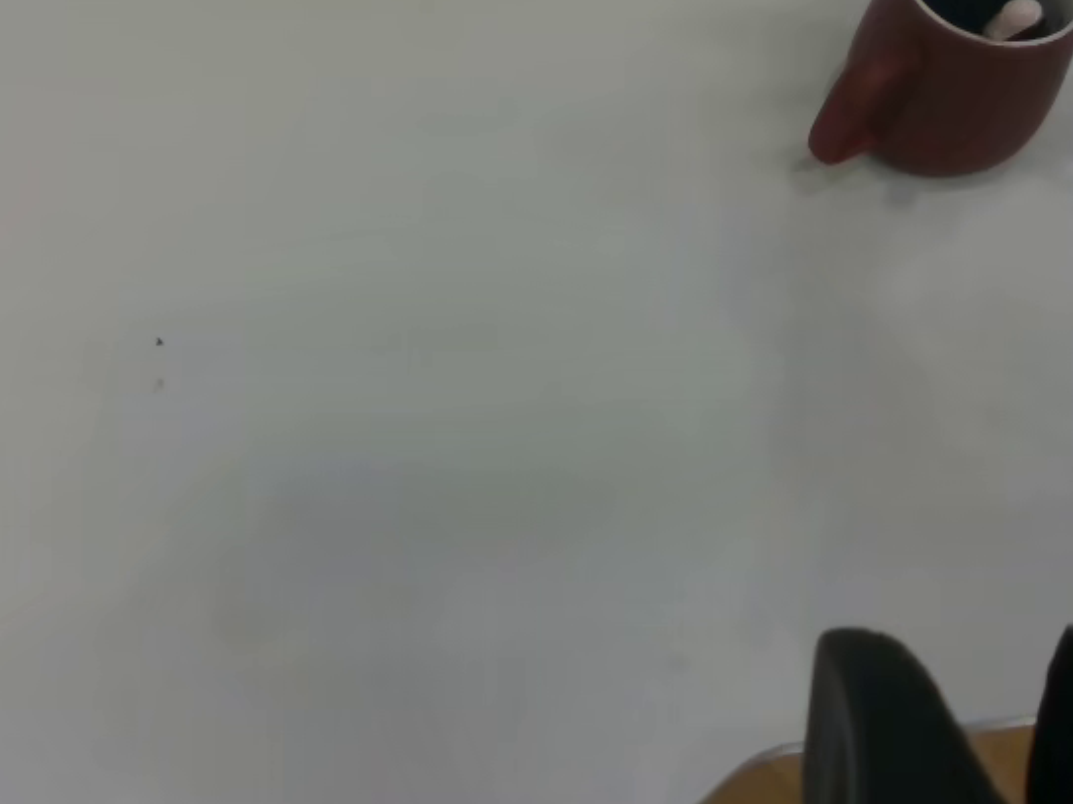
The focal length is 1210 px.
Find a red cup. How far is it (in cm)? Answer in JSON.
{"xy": [929, 97], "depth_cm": 51.8}
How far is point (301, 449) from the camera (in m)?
0.508
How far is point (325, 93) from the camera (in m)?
0.594
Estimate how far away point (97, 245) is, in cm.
55.5
